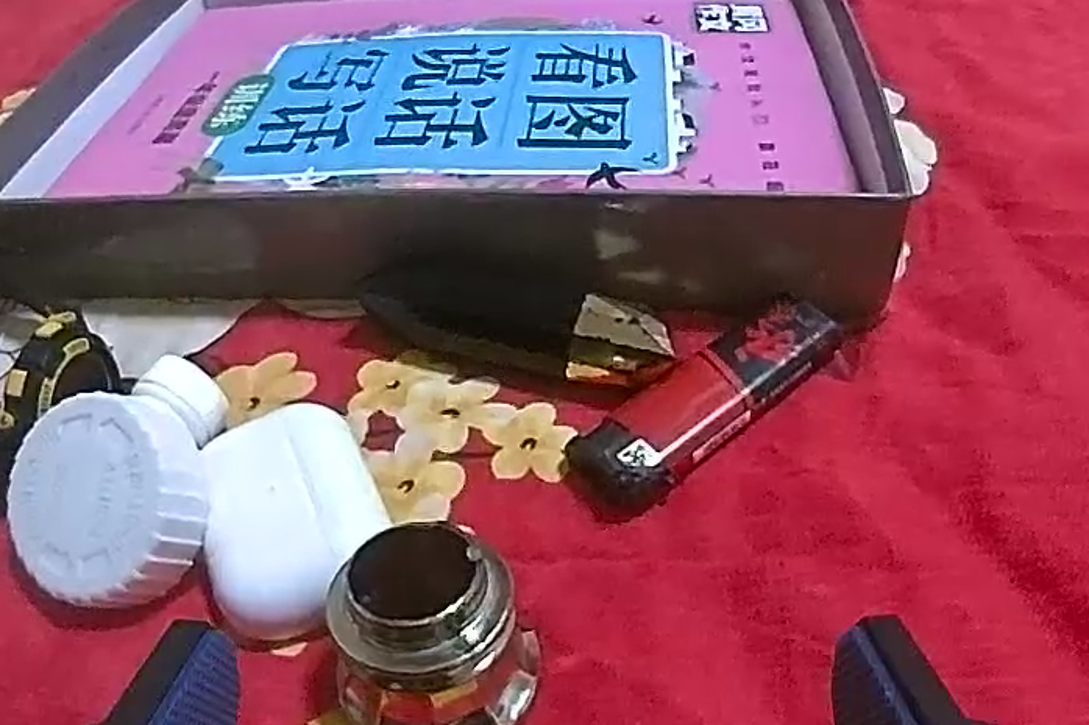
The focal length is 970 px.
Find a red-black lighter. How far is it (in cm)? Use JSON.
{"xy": [710, 403], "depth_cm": 23.2}
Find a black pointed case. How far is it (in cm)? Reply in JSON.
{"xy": [515, 317], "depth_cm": 24.5}
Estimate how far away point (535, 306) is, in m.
0.24
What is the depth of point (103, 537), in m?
0.20
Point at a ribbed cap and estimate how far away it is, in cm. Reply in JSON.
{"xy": [109, 504], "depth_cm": 19.8}
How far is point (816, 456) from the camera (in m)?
0.23
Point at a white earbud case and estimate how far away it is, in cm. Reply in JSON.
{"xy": [289, 504], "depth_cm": 21.2}
